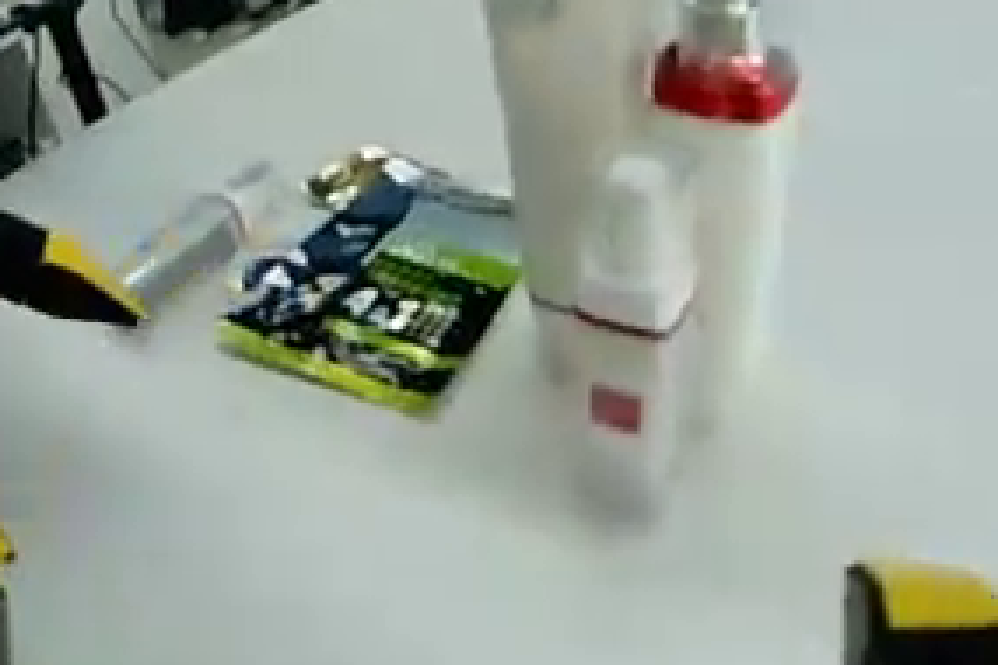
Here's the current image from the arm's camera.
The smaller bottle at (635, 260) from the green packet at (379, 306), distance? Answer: approximately 171 mm
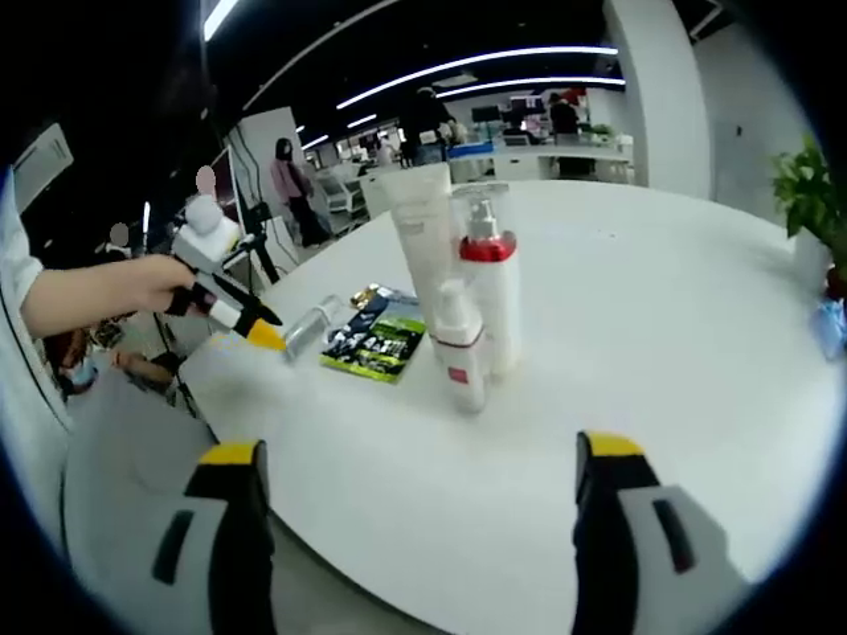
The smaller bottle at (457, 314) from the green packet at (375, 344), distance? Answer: approximately 174 mm
